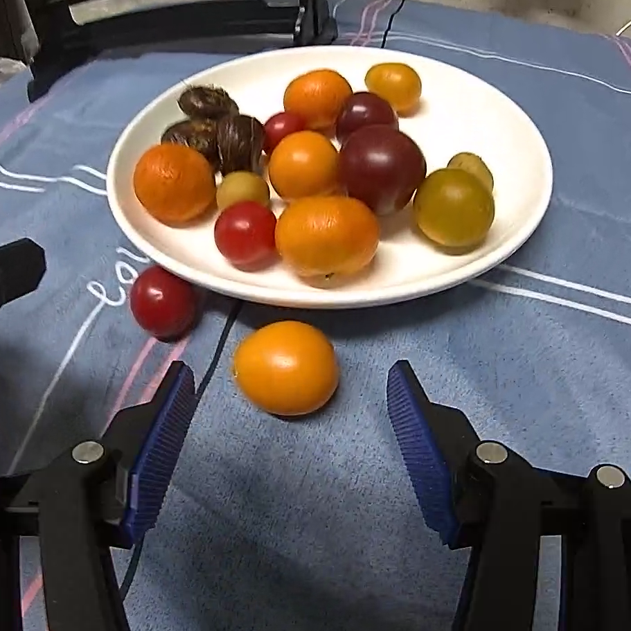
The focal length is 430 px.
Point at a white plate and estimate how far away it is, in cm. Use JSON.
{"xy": [512, 248], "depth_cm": 15.9}
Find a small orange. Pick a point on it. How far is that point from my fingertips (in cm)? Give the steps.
Where the fingertips would meet: pixel (295, 378), depth ≈ 12.9 cm
Small orange: pixel (285, 367), depth ≈ 14.3 cm
Forward = object depth − fingertip depth = 14.3 − 12.9 = 1.4 cm
Right of the fingertips ≈ -0.4 cm
Down from the fingertips ≈ 0.0 cm
Total distance = √(forward² + right² + down²) = √(1.4² + (-0.4)² + 0.0²) = 1.5 cm
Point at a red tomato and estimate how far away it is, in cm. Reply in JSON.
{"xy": [163, 302], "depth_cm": 17.5}
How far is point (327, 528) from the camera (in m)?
0.125
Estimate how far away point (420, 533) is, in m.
0.120
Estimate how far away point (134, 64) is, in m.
0.430
